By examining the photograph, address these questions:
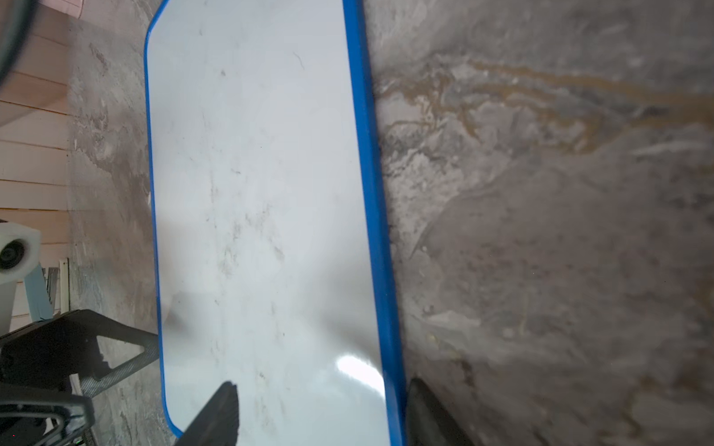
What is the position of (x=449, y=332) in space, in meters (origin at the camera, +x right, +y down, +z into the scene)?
(0.027, 0.031, 0.094)

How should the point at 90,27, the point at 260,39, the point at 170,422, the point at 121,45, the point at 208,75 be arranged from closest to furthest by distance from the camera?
the point at 260,39, the point at 208,75, the point at 170,422, the point at 121,45, the point at 90,27

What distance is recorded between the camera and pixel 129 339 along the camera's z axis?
0.705 ft

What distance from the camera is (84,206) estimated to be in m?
0.41

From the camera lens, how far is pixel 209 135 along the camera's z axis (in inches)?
6.83

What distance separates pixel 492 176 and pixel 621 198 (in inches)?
1.03

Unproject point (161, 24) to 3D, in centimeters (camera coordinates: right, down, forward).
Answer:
(-15.3, -14.4, 21.9)

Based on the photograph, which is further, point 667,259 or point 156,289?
point 156,289

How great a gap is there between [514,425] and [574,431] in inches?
0.50

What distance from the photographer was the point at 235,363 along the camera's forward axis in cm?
16.2

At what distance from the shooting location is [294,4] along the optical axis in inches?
5.04

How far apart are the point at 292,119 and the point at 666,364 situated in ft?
0.43

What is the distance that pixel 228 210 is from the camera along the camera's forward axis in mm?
162

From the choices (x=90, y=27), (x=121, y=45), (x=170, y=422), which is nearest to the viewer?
(x=170, y=422)

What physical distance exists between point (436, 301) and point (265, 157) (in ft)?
0.32

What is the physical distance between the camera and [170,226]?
21.4 centimetres

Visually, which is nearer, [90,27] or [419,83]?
[419,83]

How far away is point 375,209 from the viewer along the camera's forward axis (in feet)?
0.35

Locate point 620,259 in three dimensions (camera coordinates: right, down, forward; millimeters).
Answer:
(57, 8, 72)

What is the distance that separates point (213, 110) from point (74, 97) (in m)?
0.50

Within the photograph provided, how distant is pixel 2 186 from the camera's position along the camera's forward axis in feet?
1.56

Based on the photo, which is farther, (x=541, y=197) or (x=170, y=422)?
(x=170, y=422)

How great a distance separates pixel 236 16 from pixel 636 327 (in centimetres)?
19.4
